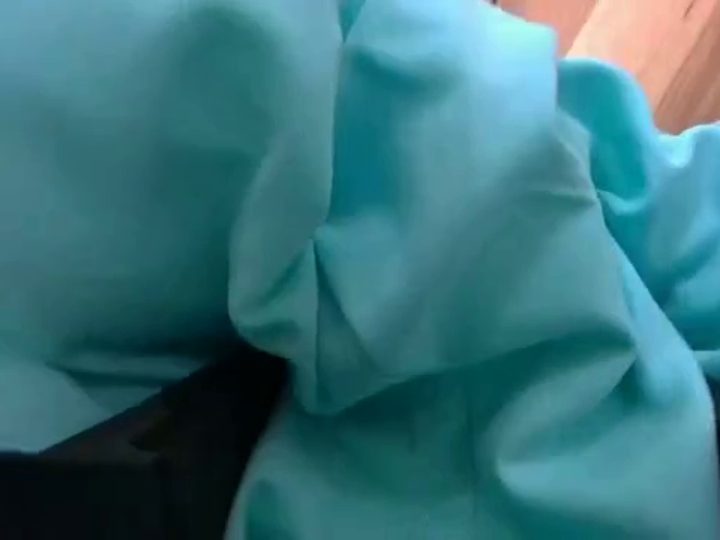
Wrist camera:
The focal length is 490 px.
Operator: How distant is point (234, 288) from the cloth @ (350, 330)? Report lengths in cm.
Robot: 1.8 centimeters
